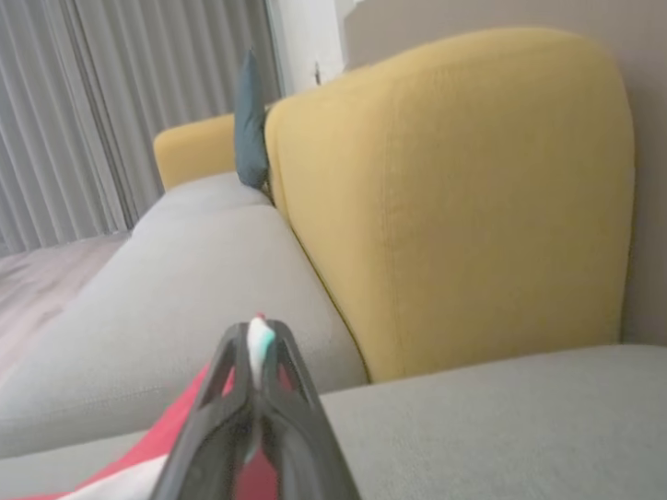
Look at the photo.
<question>How far back from point [637, 205] is point [166, 225] along the optical axis, in cm? Number only.</question>
<answer>87.6</answer>
<question>How far back from point [619, 417] is point [136, 256] along the optical axis, in cm? Number only.</question>
<answer>74.7</answer>
<question>How far back from point [345, 329] is point [220, 149] along the optical axis, in cm? Number only.</question>
<answer>199.4</answer>
<question>In three-dimensional space, how far apart are point [220, 149] and point [619, 417], in cm? Number only.</question>
<answer>258.8</answer>
<question>For this image, determine the depth of point [350, 15]. Report lengths in cm. Number only.</question>
<answer>161.1</answer>
